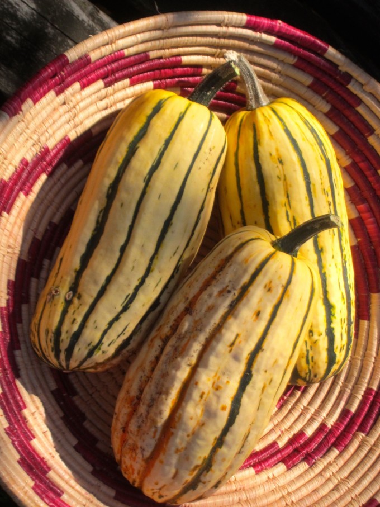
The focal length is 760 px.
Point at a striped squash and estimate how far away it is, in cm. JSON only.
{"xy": [287, 198], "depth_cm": 47.4}
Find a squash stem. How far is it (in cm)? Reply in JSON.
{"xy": [305, 233], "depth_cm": 44.3}
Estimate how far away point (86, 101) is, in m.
0.48
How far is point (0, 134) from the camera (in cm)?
44.4
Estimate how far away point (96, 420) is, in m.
0.51
